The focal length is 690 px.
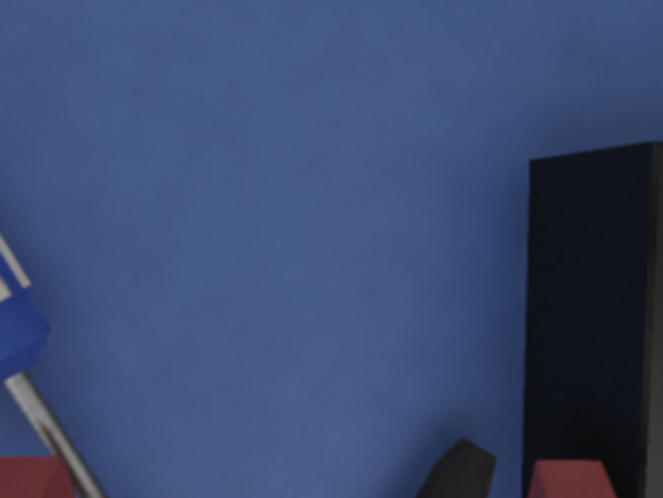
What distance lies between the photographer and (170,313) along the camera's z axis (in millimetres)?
115

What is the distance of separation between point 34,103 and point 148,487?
6.4 cm

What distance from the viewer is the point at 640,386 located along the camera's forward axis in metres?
0.107

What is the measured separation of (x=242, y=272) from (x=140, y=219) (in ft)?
0.062

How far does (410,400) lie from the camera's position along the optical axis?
13.0 cm

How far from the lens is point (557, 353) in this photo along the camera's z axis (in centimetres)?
12.7

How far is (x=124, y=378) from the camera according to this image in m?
0.113

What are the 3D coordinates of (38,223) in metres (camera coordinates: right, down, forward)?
(-0.045, -0.004, 0.109)

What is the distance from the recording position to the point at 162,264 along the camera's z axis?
0.115 meters

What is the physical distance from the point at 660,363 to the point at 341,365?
0.054m

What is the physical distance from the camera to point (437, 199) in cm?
13.0

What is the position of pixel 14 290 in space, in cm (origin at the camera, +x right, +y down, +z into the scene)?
(-4.4, 0.6, 9.7)

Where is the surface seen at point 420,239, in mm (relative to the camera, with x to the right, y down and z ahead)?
(17, -2, 130)

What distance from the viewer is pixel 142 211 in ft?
0.373

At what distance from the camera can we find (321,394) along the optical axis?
124mm
